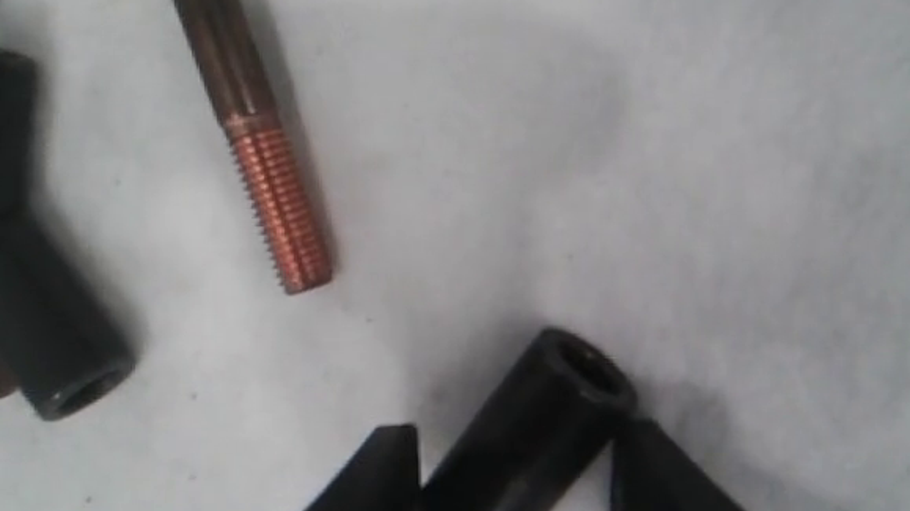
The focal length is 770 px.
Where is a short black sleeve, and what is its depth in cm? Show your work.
Location: (536, 425)
Edges: (480, 410), (568, 489)
Size in pixels = √((568 - 480)² + (489 - 410)²) = 118 px
True size ≈ 1.7 cm
Depth = focal length × true size / size in pixels = 770 × 1.7 / 118 = 11.1 cm
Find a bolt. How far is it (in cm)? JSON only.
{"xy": [271, 208], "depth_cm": 12.4}
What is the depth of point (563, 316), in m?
0.125
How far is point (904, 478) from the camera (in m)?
0.115
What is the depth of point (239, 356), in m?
0.143
